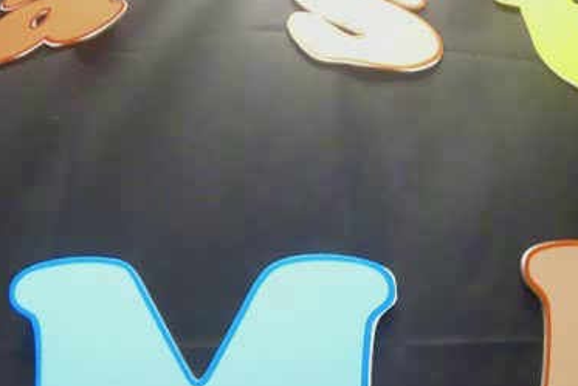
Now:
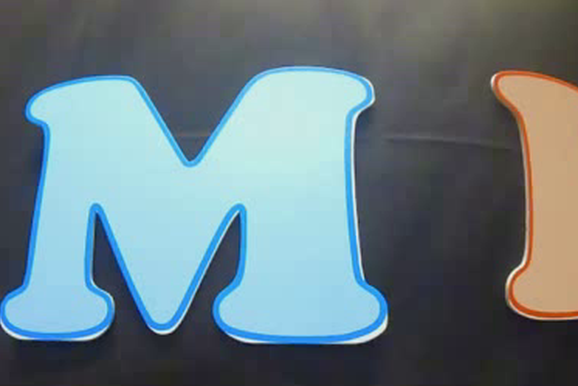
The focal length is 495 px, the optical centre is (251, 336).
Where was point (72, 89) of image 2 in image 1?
[59, 270]
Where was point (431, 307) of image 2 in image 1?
out of view
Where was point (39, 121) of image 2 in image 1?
[26, 311]
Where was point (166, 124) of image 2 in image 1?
[169, 330]
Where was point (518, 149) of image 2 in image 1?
[540, 340]
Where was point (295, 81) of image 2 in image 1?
[310, 275]
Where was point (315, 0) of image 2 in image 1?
[332, 141]
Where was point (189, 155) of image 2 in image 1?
[196, 372]
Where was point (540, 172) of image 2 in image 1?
[558, 357]
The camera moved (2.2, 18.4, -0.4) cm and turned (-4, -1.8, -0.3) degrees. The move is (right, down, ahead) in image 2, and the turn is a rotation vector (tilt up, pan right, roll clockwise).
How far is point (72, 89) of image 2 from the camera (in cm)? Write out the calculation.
Match in image 1: (59, 270)
Lens distortion: too large to triangulate
Depth by eye ≈ 41.7 cm
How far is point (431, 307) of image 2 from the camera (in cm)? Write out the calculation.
Match in image 1: out of view, so can't triangulate
Depth by eye ≈ 42.7 cm
